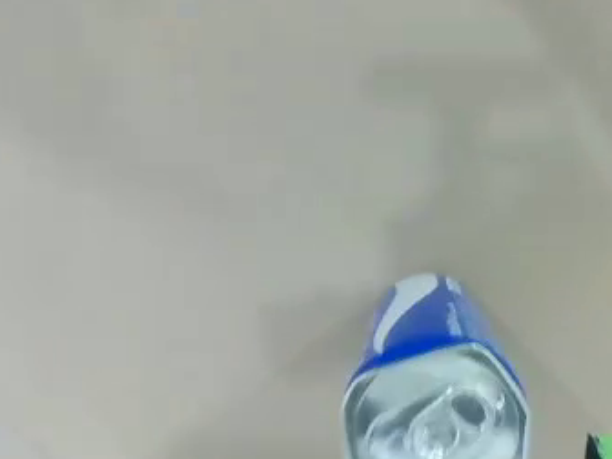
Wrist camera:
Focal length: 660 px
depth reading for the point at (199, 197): 30.1cm
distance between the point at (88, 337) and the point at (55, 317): 2.1cm
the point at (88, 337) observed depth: 31.5cm
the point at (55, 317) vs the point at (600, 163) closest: the point at (600, 163)
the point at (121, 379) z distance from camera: 31.4cm
